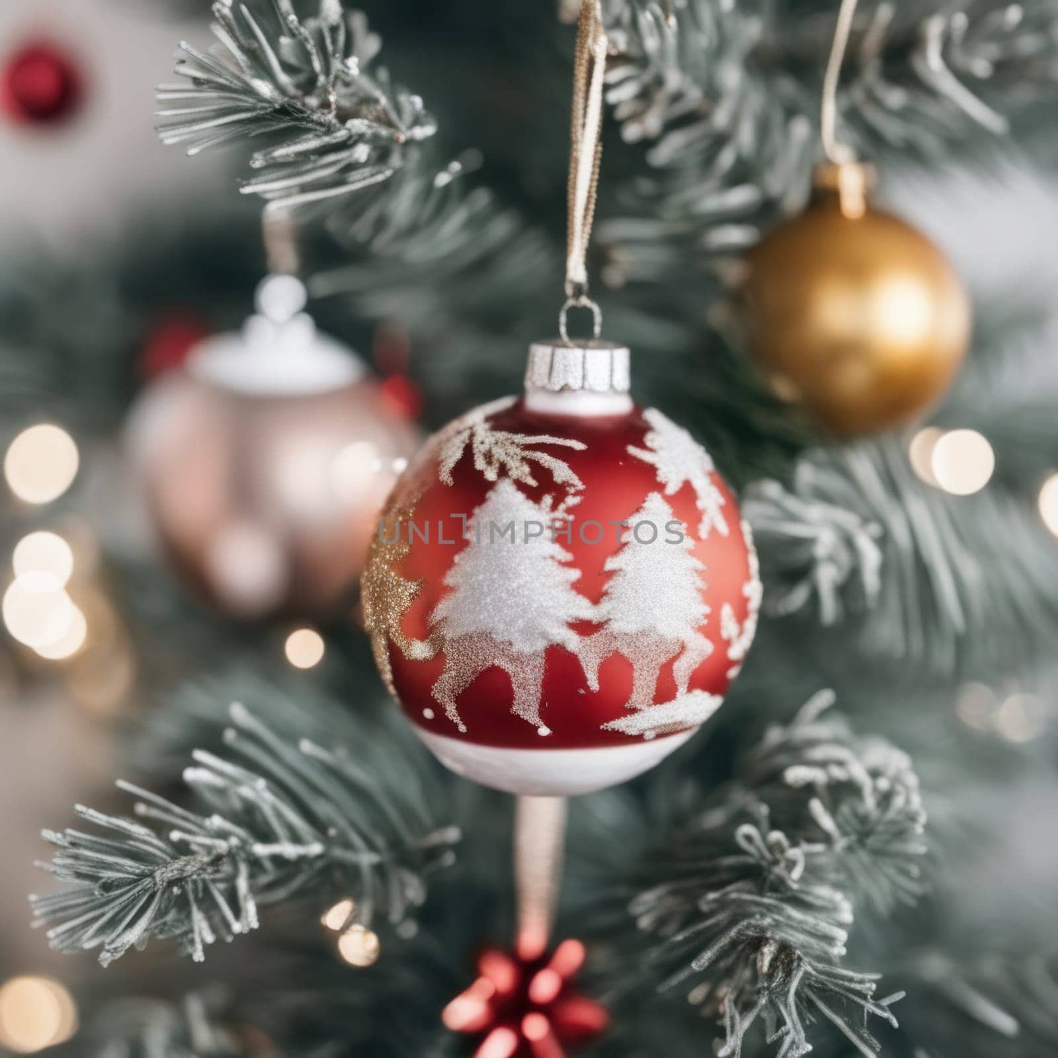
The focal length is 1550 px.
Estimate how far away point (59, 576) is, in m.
0.505
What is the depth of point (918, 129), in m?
0.422
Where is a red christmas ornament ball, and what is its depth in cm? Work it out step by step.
Pixel: (562, 583)
Endpoints: (527, 793), (600, 348)
Size in the image = sqrt((600 - 527)**2 + (793 - 348)**2) = 451 px
Physical size ~ 9.2 cm
Distance from the camera = focal length * physical size / size in the image = 1550 * 9.2 / 451 = 31.6 cm
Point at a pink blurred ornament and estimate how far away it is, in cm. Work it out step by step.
Pixel: (269, 463)
Endpoints: (266, 618), (269, 278)
Size in the image = sqrt((269 - 266)**2 + (618 - 278)**2) = 340 px
Physical size ~ 9.1 cm
Distance from the camera = focal length * physical size / size in the image = 1550 * 9.1 / 340 = 41.5 cm
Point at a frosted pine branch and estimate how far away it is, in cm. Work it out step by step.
Pixel: (244, 848)
Endpoints: (32, 898), (428, 809)
Size in the image = sqrt((428 - 32)**2 + (898 - 809)**2) = 406 px
Physical size ~ 9.0 cm
Distance from the camera = focal length * physical size / size in the image = 1550 * 9.0 / 406 = 34.4 cm
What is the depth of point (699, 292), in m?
0.441
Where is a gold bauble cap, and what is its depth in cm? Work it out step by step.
Pixel: (846, 186)
Endpoints: (812, 179), (872, 192)
Size in the image = sqrt((872 - 812)**2 + (192 - 179)**2) = 61 px
Physical size ~ 1.6 cm
Distance from the camera = focal length * physical size / size in the image = 1550 * 1.6 / 61 = 40.7 cm
